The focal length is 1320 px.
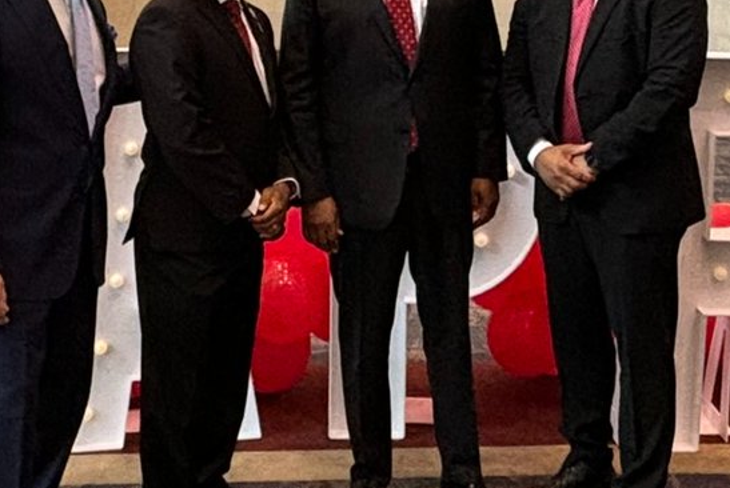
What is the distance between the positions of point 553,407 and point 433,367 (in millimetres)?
1102

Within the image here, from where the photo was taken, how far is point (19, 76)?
8.65 ft

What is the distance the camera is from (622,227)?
3.10 m

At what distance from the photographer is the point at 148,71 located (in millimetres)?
2867

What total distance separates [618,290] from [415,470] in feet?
2.99

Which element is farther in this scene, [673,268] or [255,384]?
[255,384]

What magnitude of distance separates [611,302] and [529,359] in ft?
4.01

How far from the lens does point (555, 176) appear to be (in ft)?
10.2

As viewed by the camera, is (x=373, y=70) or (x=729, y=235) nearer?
(x=373, y=70)

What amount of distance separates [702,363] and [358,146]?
137 cm

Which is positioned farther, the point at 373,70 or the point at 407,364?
the point at 407,364

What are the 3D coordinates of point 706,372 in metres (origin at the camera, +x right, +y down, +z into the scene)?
(1.09, 0.41, 4.23)

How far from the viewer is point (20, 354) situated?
8.87 feet

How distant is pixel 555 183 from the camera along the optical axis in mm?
3122

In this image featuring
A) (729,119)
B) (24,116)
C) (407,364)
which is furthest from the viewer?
(407,364)

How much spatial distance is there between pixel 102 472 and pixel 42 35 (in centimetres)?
150

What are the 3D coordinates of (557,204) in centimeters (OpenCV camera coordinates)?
(48, -10, 328)

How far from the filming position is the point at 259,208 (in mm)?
2903

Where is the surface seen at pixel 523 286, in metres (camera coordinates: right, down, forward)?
(0.52, 0.14, 4.33)

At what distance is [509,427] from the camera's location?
413cm

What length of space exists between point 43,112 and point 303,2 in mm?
752

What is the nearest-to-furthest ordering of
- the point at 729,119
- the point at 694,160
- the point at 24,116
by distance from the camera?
the point at 24,116 → the point at 694,160 → the point at 729,119

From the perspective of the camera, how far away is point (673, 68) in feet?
9.84
